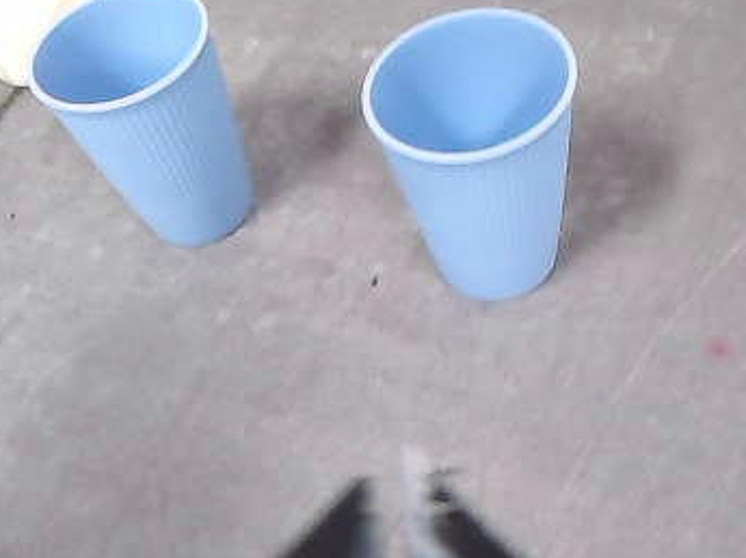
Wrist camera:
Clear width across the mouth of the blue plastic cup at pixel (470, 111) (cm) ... 7.5
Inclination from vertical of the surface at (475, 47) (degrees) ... 7
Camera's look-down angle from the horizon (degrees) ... 51
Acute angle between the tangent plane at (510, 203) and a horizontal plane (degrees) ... 83
